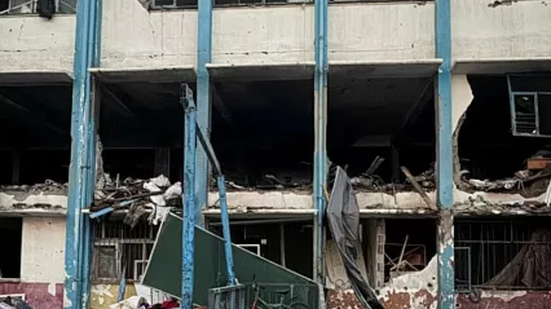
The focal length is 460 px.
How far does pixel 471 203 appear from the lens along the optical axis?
9.90 metres

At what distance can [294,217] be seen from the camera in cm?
1031

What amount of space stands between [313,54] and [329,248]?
4429 millimetres

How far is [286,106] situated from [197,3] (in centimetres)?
334

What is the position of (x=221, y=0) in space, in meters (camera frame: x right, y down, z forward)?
(-1.33, -3.54, 11.83)

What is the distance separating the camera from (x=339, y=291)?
9830 mm

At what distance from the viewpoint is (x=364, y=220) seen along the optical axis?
35.1 feet

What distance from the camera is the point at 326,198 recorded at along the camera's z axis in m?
9.98

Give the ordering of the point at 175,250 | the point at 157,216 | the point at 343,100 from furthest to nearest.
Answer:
the point at 343,100
the point at 157,216
the point at 175,250

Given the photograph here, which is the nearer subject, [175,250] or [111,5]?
[175,250]

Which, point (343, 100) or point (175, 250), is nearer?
point (175, 250)

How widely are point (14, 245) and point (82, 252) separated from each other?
14.9 ft

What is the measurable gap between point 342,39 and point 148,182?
555cm

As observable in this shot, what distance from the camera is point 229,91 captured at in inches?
467

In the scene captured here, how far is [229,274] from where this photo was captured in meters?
6.82

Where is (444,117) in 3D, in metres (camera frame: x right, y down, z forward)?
(3.66, -0.70, 10.44)

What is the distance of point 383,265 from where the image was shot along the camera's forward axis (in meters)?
10.2

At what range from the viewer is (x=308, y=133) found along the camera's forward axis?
14.2m

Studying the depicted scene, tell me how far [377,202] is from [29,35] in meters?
9.17

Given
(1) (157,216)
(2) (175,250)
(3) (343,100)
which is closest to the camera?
(2) (175,250)

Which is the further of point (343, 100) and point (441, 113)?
point (343, 100)

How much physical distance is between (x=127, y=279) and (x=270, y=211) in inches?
153

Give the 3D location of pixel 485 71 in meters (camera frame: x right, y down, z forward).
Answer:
(4.62, -1.70, 10.80)
